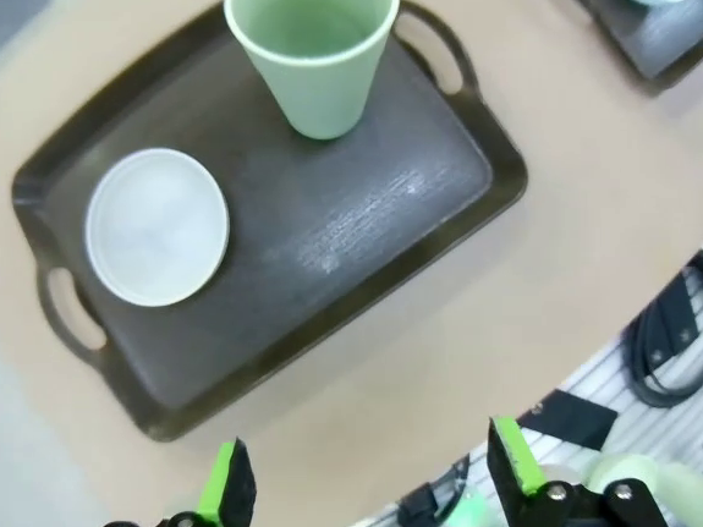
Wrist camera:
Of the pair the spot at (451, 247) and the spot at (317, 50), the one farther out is the spot at (451, 247).
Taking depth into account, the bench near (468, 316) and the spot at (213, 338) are 218 millimetres apart.
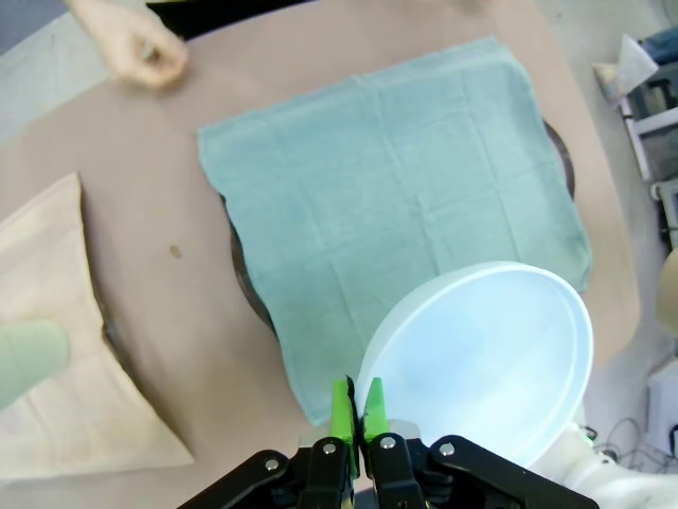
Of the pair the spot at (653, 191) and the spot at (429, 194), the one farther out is the spot at (653, 191).
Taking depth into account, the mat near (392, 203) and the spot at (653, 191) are 1551 millimetres apart.
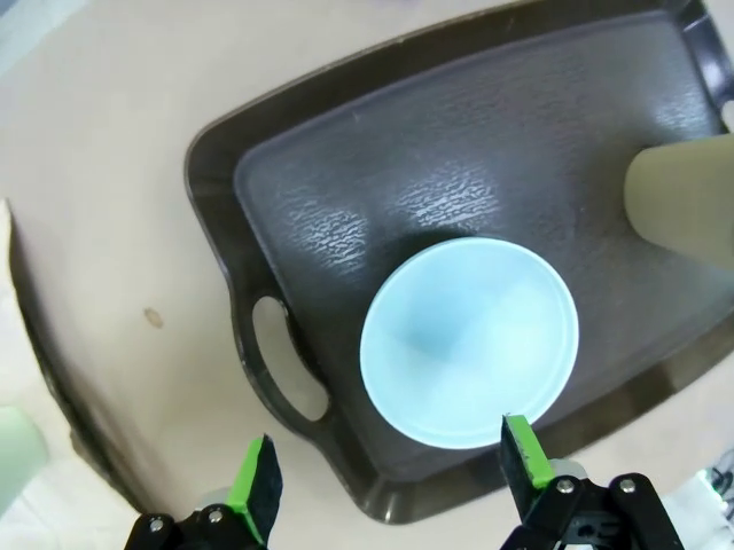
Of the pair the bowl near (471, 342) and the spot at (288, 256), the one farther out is the spot at (288, 256).
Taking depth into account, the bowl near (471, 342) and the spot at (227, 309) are 147 millimetres apart.
